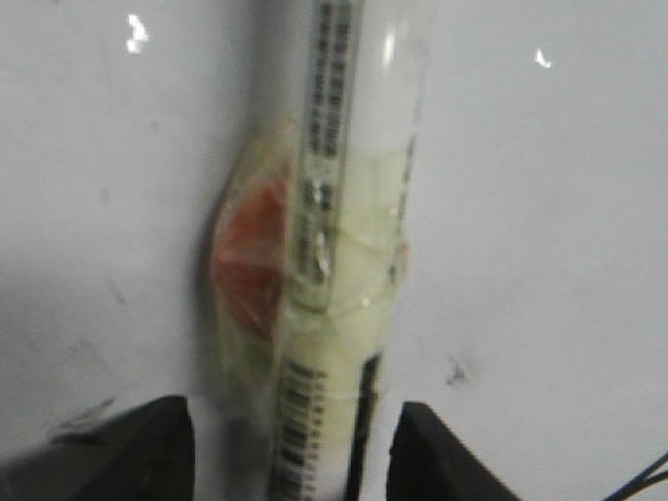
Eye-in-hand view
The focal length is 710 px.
(1) Estimate depth: the spot at x=609, y=78. Use inches. Round it. Reply in plain English.
Solution: It's roughly 5 inches from the lens.
(2) Estimate depth: the spot at x=39, y=96. Use inches. Round it. Reply in plain English.
Solution: It's roughly 4 inches from the lens.
(3) Estimate depth: the spot at x=173, y=424. Use inches. Round it. Reply in plain English.
Solution: It's roughly 4 inches from the lens.
(4) Estimate depth: the spot at x=575, y=287. Use inches. Round it. Reply in plain English.
Solution: It's roughly 5 inches from the lens.
